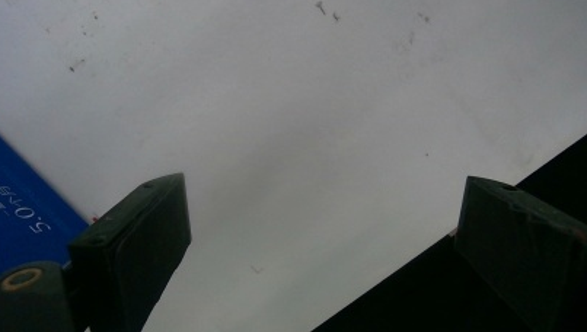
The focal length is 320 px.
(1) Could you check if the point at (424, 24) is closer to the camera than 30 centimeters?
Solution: yes
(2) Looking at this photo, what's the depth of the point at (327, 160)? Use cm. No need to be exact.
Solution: 20
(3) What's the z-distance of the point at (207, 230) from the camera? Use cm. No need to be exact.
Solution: 20
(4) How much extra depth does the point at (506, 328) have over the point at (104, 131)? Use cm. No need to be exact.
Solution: 5
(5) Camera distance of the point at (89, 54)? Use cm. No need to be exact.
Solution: 17
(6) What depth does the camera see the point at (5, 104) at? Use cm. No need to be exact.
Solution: 18
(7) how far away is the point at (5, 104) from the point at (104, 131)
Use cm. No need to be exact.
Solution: 6
